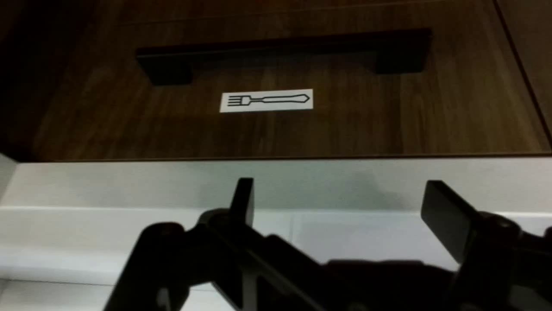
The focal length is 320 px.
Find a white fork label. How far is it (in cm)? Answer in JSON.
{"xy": [266, 100], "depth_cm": 24.1}
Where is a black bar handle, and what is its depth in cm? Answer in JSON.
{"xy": [284, 45], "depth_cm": 23.0}
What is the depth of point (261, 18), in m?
0.281
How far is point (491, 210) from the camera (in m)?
0.176
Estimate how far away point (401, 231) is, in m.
0.189
